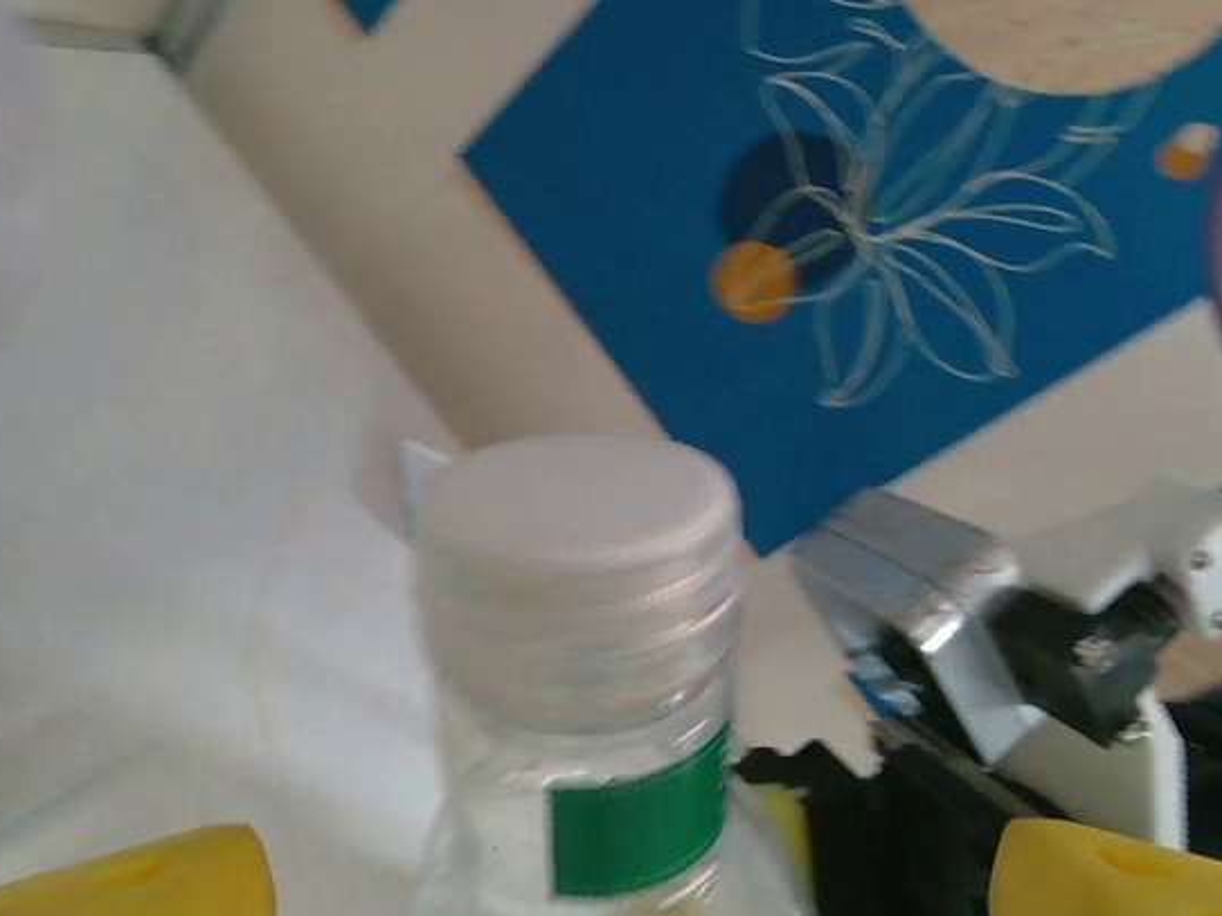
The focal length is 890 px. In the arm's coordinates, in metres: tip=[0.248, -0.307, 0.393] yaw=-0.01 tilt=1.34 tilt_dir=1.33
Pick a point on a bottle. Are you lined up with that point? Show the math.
Bottle: at (577, 725)
Spot straight below the gripper: below the image
Offset right in the image ≈ -0.007 m
Offset up in the image ≈ 0.015 m
Image right, in the arm's axes = (cos(yaw), sin(yaw)) = (cos(-0.01), sin(-0.01)) = (1.000, -0.010)
Image up, in the arm's axes = (-sin(yaw), cos(yaw)) = (0.010, 1.000)
Move = offset right × image right + offset up × image up = -0.007 × (1.000, -0.010) + 0.015 × (0.010, 1.000) = (-0.007, 0.015) m
Goal = tip + move = (0.248, -0.307) + (-0.007, 0.015) = (0.241, -0.292) m
Length of the move = √((-0.007)² + 0.015²) = 0.017 m
Lined up (within 0.02 m)? 0.017 < 0.02, so yes
